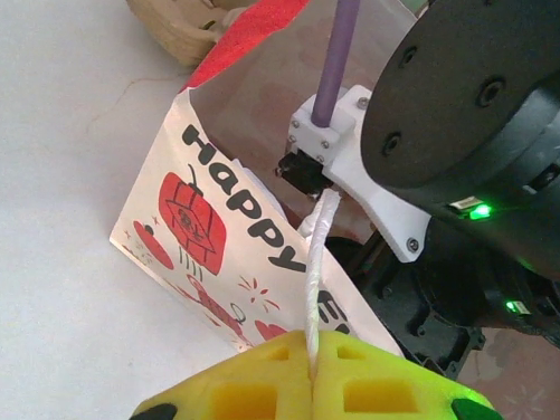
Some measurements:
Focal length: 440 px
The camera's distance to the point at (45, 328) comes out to 0.341 m.
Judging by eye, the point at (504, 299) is 0.151 m from the camera.
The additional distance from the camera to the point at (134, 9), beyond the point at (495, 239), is 0.275 m.
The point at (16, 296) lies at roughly 0.339 m from the camera.
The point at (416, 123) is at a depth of 0.094 m.
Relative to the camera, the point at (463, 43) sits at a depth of 0.089 m.
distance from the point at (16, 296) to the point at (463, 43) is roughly 0.356 m
